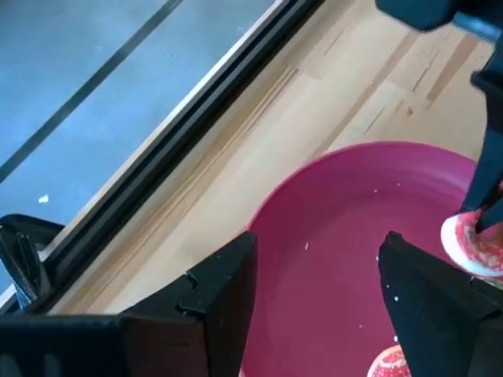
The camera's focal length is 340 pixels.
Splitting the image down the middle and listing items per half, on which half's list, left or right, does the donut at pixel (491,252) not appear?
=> left
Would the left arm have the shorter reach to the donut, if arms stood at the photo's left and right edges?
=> no
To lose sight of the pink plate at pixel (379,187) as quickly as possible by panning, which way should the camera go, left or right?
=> left
